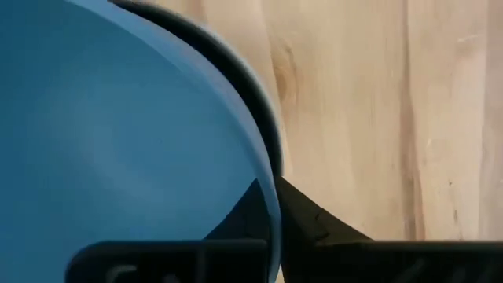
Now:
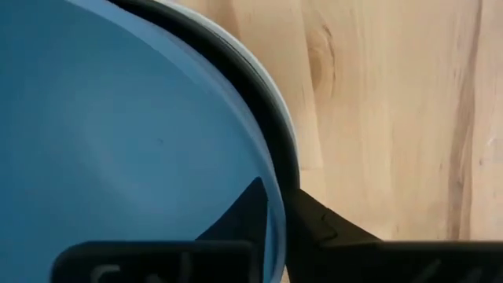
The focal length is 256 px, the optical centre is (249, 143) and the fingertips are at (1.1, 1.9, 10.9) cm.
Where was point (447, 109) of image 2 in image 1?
[392, 115]
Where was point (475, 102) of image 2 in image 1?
[413, 109]
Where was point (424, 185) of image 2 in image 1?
[381, 183]
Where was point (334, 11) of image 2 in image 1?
[294, 35]
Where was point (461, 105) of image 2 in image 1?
[403, 112]
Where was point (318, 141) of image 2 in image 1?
[287, 148]
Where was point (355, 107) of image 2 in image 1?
[317, 116]
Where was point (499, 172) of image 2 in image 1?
[440, 170]
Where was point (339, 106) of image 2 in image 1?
[303, 116]
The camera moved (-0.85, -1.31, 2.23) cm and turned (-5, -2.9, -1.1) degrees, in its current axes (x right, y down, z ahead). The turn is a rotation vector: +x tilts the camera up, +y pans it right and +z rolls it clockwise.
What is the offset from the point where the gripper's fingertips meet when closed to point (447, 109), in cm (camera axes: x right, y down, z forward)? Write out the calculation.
In image 1: (392, 115)
Lens distortion: small
With the camera's turn undone = (392, 115) rotated by (5, 2.9, 1.1) degrees = (412, 94)
Shift in x = 412 - 447 = -35 px
Pixels from centre = 412 - 249 = 163 px
Depth = (focal length * move right - pixels from centre * move ahead) / shift = (256 * (-0.85) - 163 * 2.23) / (-35) = (-217.6 - 363.49) / (-35) = -581.09 / (-35) = 16.6 cm
Right of the camera: about 13.0 cm
Down from the camera: about -2.2 cm
From the fingertips = (right, down, depth) - fingertips = (13.0, -2.2, 16.6) - (1.1, 1.9, 10.9) = (11.9, -4.1, 5.7) cm
Would closing now pinch that exact spot? no
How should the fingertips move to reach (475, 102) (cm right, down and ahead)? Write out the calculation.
In image 1: (413, 109)
Lens distortion: small
With the camera's turn undone = (413, 109) rotated by (5, 2.9, 1.1) degrees = (436, 88)
Shift in x = 436 - 475 = -39 px
Pixels from centre = 436 - 249 = 187 px
Depth = (focal length * move right - pixels from centre * move ahead) / shift = (256 * (-0.85) - 187 * 2.23) / (-39) = (-217.6 - 417.01) / (-39) = -634.61 / (-39) = 16.3 cm
Right of the camera: about 14.6 cm
Down from the camera: about -2.6 cm
From the fingertips = (right, down, depth) - fingertips = (14.6, -2.6, 16.3) - (1.1, 1.9, 10.9) = (13.5, -4.5, 5.4) cm
Would closing now pinch that exact spot? no
